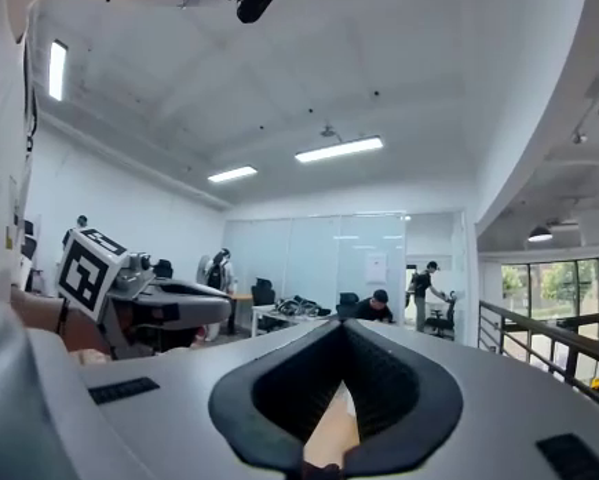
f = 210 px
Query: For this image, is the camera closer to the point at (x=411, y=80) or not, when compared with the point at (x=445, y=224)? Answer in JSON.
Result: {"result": true}
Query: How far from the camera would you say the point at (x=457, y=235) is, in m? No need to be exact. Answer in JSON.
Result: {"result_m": 2.7}
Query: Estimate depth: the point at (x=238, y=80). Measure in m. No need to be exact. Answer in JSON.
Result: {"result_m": 2.5}
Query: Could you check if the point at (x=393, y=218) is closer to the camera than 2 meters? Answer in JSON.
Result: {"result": false}
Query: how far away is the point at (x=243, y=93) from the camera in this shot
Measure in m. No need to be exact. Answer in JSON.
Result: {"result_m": 2.8}
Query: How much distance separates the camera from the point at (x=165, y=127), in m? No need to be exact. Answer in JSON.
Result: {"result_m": 3.9}
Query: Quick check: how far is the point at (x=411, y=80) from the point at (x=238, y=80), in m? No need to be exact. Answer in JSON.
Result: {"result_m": 2.4}
